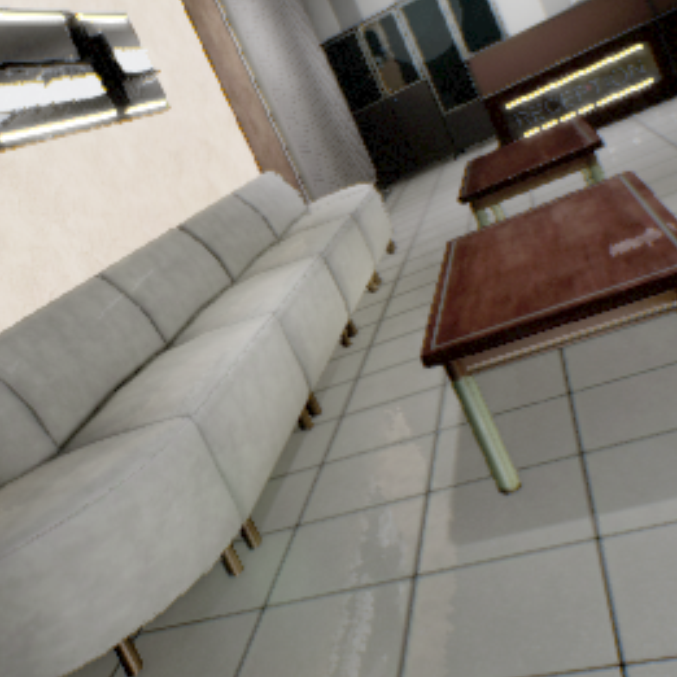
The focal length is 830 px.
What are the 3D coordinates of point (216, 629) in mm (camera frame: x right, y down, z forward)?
(-410, 934, 2659)

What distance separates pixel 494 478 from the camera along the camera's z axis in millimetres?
2811

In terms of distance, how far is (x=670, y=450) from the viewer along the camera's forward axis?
2706mm

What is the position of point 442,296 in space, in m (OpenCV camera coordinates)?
(0.34, -0.15, 3.21)

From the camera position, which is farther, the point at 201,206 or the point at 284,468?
the point at 201,206

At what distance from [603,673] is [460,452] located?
4.31 feet

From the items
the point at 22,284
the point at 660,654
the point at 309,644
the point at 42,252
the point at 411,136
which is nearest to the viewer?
the point at 660,654

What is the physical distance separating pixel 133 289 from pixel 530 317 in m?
2.27

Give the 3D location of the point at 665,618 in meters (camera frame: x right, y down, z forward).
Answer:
(0.68, 0.61, 2.04)

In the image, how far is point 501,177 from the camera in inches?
205

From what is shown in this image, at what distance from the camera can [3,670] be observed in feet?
7.73

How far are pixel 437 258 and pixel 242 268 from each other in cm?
168

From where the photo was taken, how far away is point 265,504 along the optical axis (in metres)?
3.44

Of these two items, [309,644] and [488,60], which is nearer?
[309,644]

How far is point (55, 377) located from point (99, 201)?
173cm

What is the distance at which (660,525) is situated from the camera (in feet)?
7.78

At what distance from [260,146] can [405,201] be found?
279cm

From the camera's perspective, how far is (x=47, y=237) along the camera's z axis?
4.00m

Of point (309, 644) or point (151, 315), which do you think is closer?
point (309, 644)

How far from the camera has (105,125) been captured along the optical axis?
4.95 metres

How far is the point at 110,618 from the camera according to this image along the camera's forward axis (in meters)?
2.45

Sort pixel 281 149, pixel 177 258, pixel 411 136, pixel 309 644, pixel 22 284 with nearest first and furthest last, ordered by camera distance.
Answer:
pixel 309 644 < pixel 22 284 < pixel 177 258 < pixel 281 149 < pixel 411 136

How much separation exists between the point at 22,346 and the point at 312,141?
6615 mm
